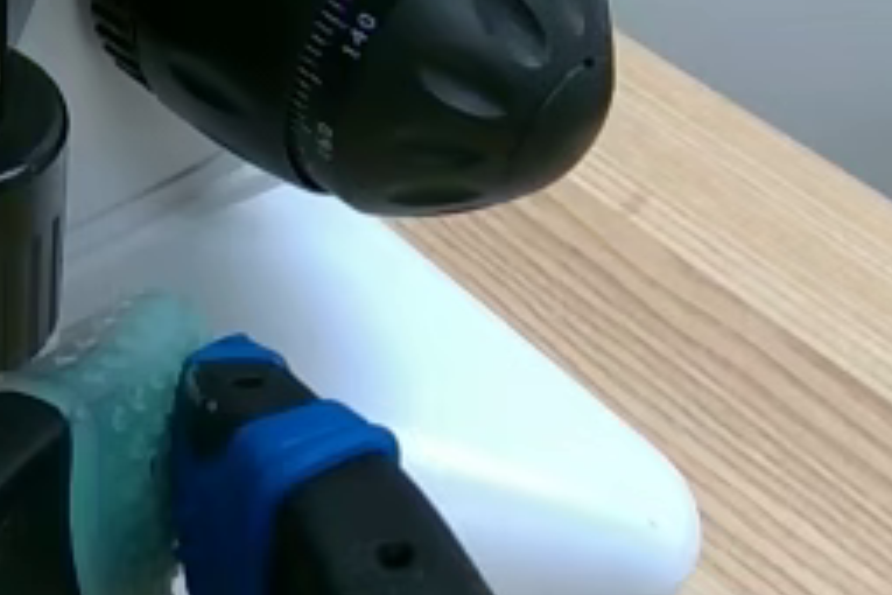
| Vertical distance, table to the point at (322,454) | 14.0 cm |
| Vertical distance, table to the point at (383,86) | 12.7 cm |
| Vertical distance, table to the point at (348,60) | 12.8 cm |
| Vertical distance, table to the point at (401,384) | 5.5 cm |
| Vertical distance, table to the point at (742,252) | 0.0 cm |
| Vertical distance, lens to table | 21.7 cm |
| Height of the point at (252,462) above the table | 13.8 cm |
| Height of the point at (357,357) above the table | 5.7 cm |
